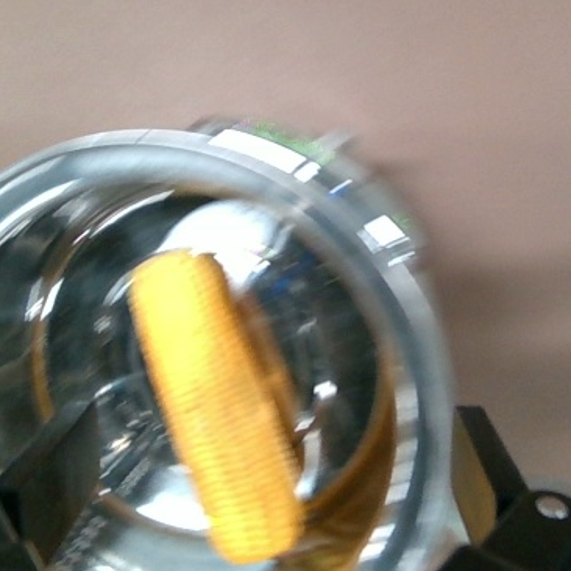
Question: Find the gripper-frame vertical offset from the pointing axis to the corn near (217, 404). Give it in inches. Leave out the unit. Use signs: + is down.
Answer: 1.0

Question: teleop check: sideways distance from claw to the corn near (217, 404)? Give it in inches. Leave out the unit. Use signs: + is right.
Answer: -1.1

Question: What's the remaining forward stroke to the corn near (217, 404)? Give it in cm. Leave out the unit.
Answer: 6.5

